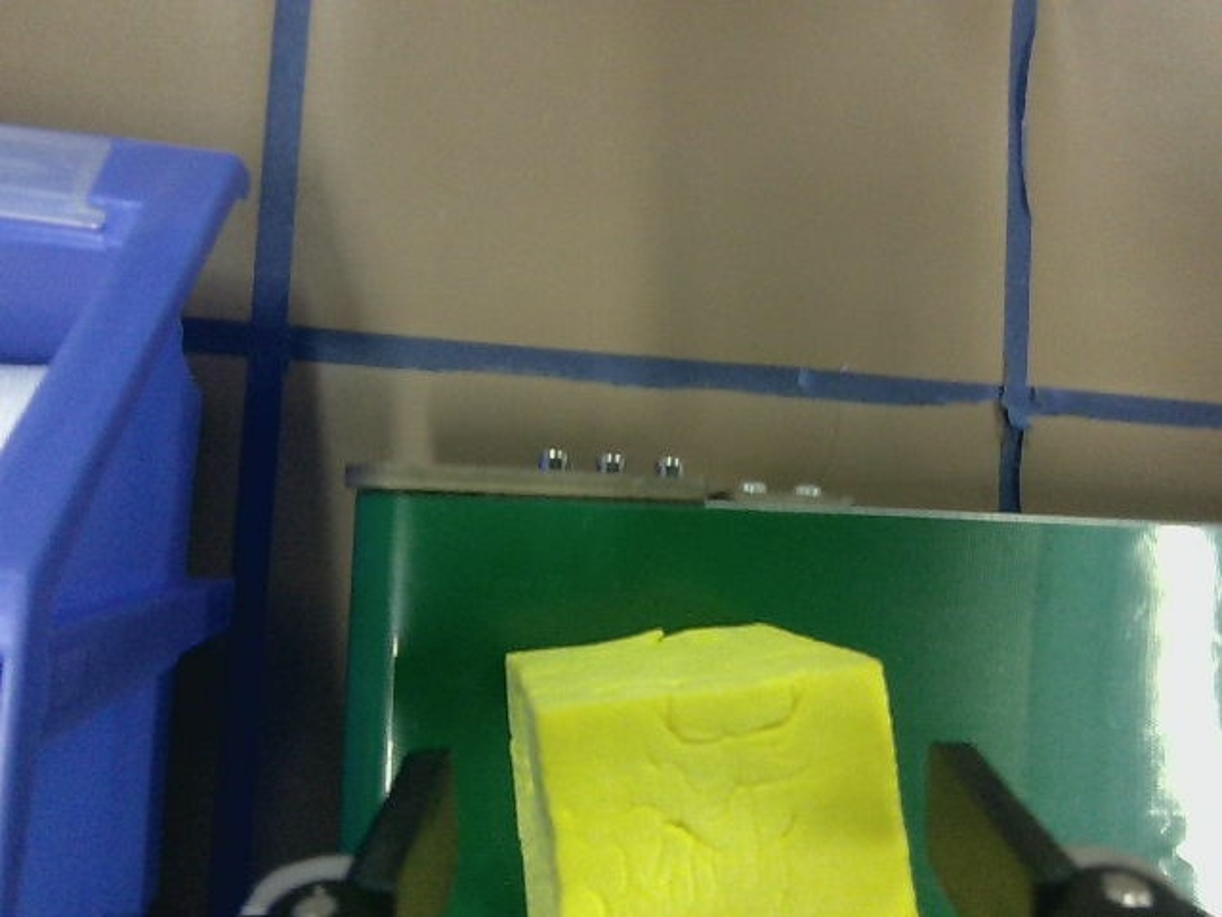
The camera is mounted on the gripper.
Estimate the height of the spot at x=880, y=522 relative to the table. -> 6.8 centimetres
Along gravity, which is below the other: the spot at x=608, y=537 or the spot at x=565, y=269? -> The spot at x=565, y=269
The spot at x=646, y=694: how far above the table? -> 12.4 centimetres
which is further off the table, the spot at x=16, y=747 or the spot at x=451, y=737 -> The spot at x=16, y=747
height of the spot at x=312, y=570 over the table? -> 0.0 centimetres
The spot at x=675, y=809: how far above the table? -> 12.6 centimetres
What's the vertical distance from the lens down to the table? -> 26.8 centimetres
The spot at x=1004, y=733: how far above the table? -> 6.7 centimetres
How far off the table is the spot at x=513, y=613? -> 6.9 centimetres
